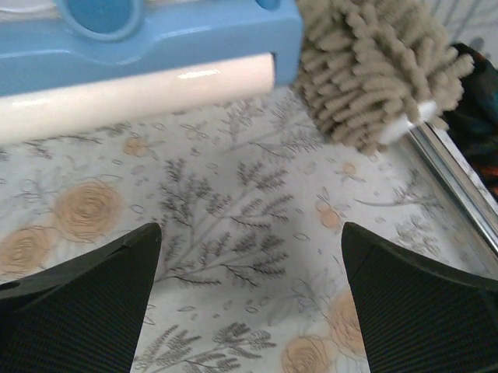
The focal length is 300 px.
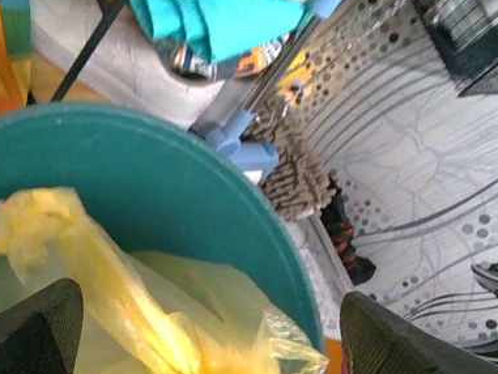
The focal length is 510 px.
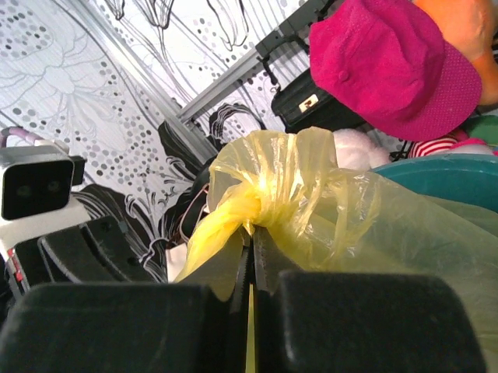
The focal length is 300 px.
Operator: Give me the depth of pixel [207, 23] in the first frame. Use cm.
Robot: Roughly 17.1 centimeters.
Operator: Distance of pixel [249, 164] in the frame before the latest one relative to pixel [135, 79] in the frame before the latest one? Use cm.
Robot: approx 20.0 centimeters
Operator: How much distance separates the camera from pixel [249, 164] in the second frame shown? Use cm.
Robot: Depth: 70.8 centimeters.
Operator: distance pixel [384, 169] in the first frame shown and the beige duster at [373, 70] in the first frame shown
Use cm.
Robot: 7.7 centimeters
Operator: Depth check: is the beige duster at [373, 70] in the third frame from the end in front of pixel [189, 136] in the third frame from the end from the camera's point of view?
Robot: Yes
